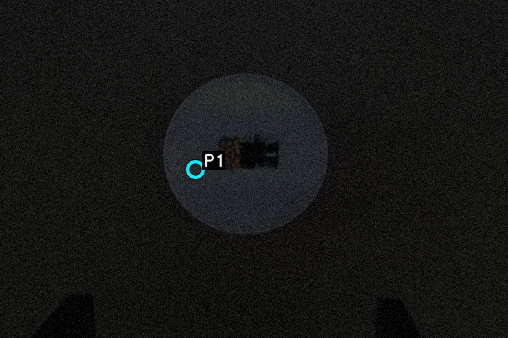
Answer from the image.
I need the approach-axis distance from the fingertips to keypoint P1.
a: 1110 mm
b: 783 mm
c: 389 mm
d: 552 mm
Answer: c
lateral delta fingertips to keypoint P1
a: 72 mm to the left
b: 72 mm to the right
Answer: a
